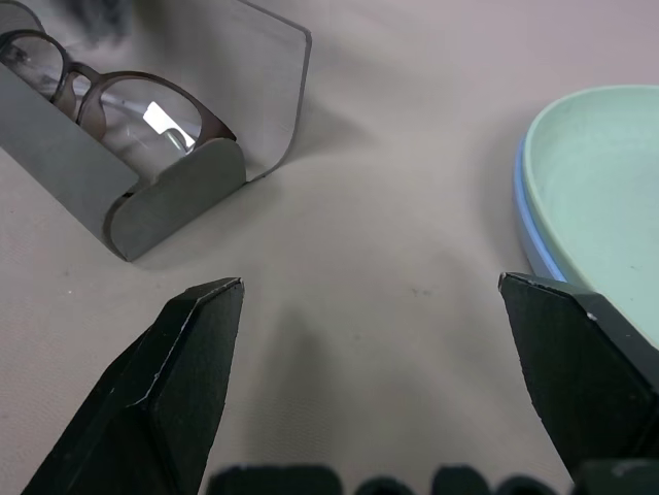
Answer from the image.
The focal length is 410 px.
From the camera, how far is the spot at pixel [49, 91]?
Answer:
15.2 cm.
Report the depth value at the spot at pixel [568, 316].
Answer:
7.4 cm.
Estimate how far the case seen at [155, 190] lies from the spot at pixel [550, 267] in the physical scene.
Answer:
12.7 cm.
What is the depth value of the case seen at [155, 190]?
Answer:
12.4 cm.
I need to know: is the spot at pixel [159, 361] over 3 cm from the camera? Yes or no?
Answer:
Yes.
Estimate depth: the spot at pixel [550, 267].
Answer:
13.0 cm.
